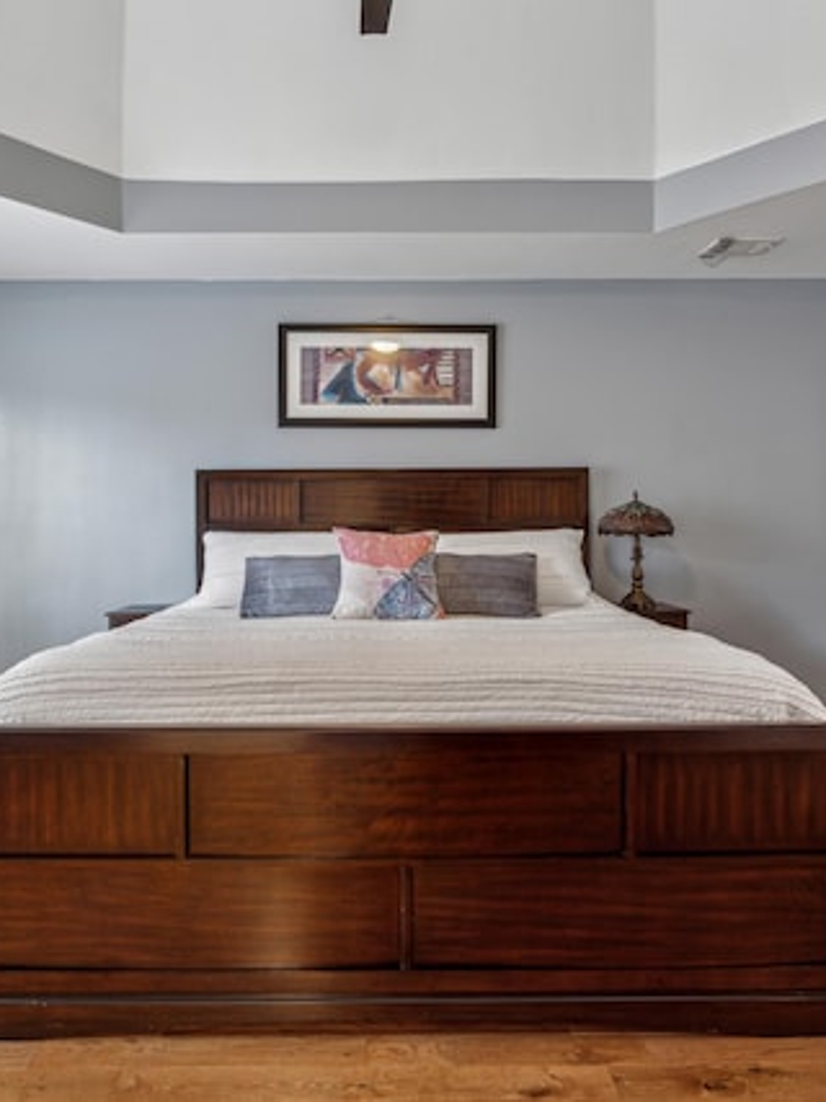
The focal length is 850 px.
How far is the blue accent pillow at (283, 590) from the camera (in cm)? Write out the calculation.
Edge pixels: (242, 587), (340, 586)
Actual size ≈ 37.5 cm
Size in pixels = √((340 - 242)² + (587 - 586)²) = 98 px
Distance from the camera = focal length × actual size / size in pixels = 850 × 37.5 / 98 = 325.3 cm
